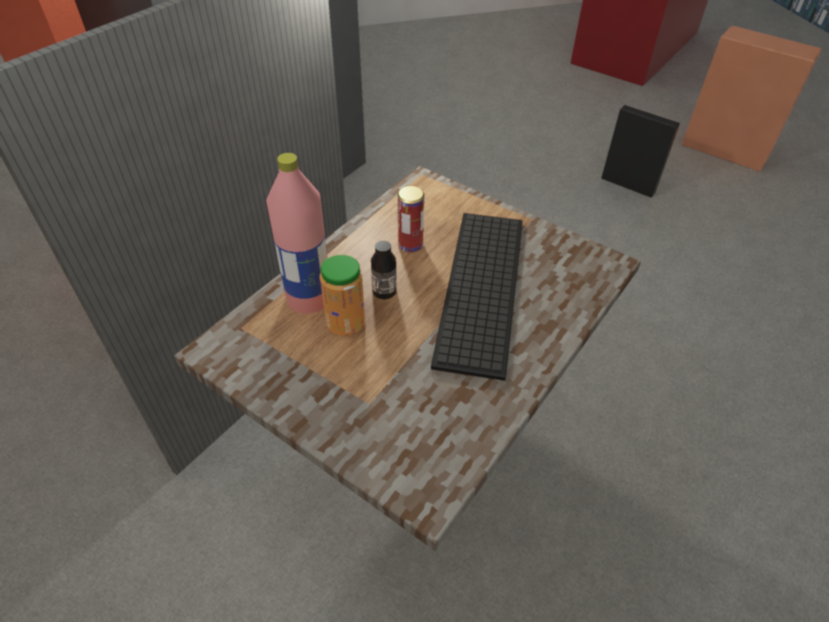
The point at (516, 222) appears at a camera distance of 4 ft.
The distance from the camera to the bottle near (298, 236) comes out to 3 ft.
From the camera's viewpoint, the closer of the jar near (342, 294) and the can near (410, 219) is the jar.
The point at (486, 223) sits 4 ft from the camera.
The image puts the point at (713, 342) at a depth of 7 ft.
In the comparison between the keyboard near (479, 299) and the point at (547, 547), the closer to the camera is the keyboard near (479, 299).
Of the point at (367, 53) and the point at (298, 257), the camera is farther from the point at (367, 53).
